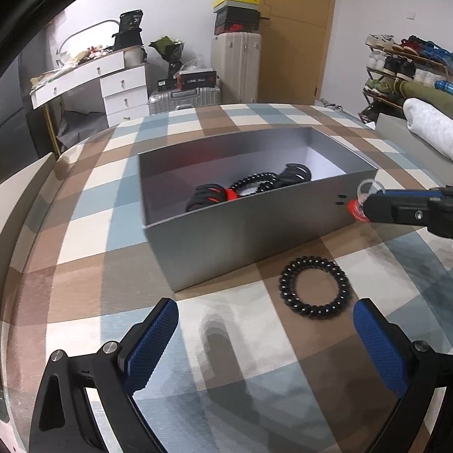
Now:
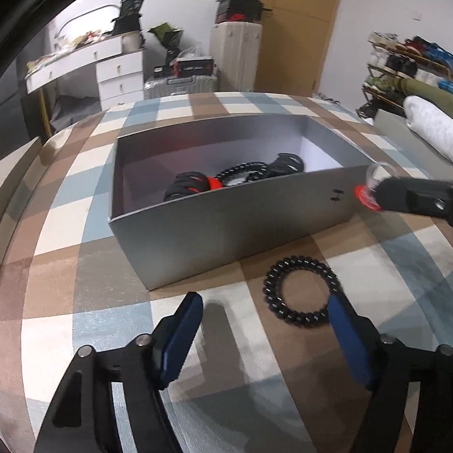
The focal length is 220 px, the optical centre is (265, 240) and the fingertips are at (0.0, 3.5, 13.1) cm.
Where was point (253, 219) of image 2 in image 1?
[267, 224]
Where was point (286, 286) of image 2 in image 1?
[299, 283]
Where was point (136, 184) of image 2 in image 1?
[156, 196]
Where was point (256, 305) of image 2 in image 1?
[273, 301]
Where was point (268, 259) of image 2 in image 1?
[283, 260]
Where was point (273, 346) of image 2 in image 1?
[289, 337]
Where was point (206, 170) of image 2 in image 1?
[222, 182]
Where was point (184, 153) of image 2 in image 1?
[198, 166]
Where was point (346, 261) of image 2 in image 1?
[353, 260]
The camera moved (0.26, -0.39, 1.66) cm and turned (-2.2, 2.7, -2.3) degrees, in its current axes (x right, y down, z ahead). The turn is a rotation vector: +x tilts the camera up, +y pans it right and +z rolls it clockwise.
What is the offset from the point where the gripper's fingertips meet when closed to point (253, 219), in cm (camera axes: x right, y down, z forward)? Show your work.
Match in image 1: (267, 224)
Lens distortion: small
With the camera's turn undone = (267, 224) rotated by (2.2, -2.7, 2.3) degrees = (257, 215)
Parallax in x = 257 - 253 = 4 px, too small to triangulate
Depth ≈ 12.4 cm
Right of the camera = (x - centre x) × depth / focal length = (253 - 265) × 12.4 / 220 = -0.7 cm
Down from the camera = (y - centre y) × depth / focal length = (219 - 240) × 12.4 / 220 = -1.2 cm
Offset = (right, down, depth) - fingertips = (-0.7, -1.2, 12.4) - (0.0, 3.5, 13.1) = (-0.7, -4.7, -0.7) cm
Would the fingertips close on that exact spot? no
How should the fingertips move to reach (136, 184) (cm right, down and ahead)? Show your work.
Match in image 1: (156, 196)
Lens distortion: too large to triangulate
Depth ≈ 15.8 cm
Right of the camera ≈ -10.8 cm
Down from the camera ≈ -4.8 cm
Offset = (right, down, depth) - fingertips = (-10.8, -4.8, 15.8) - (0.0, 3.5, 13.1) = (-10.8, -8.3, 2.7) cm
Would the fingertips close on that exact spot? no
